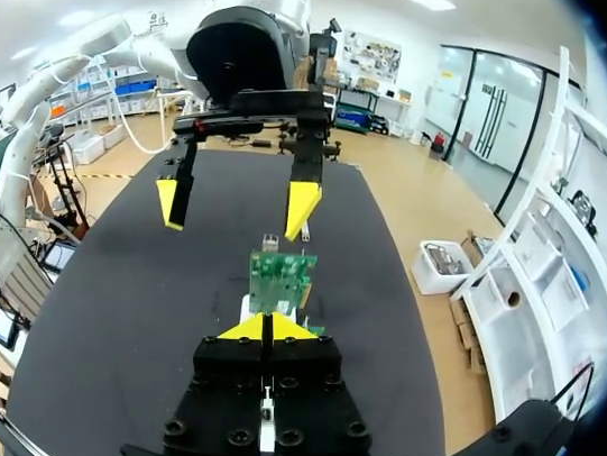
(1) which is deeper pixel (91, 279) or pixel (349, 213)
Return JSON.
Solution: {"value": "pixel (349, 213)"}
(2) Pixel (470, 198) — depth in centimetres? Return JSON.
Solution: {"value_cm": 264.3}
(3) I'd like to know the distance between pixel (426, 270) and pixel (470, 198). Answer in centimetres. Return JSON.
Solution: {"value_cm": 212.4}
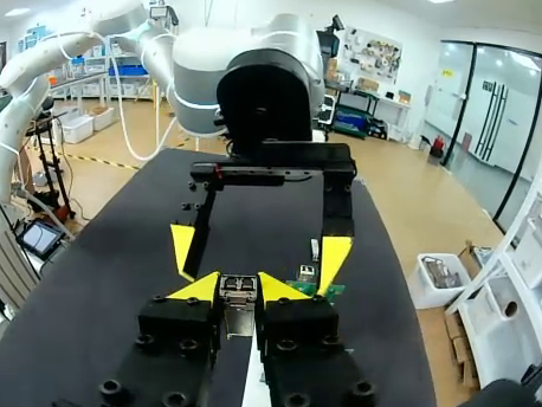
(4) which is deeper pixel (367, 58) or pixel (155, 262)
Return JSON.
Solution: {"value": "pixel (367, 58)"}
(5) Pixel (450, 99) — depth in centimetres? Return JSON.
Solution: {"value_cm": 320.2}
(6) I'd like to know the distance between pixel (155, 262) and pixel (99, 135). Answer in centimetres. Return JSON.
Solution: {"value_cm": 289.0}
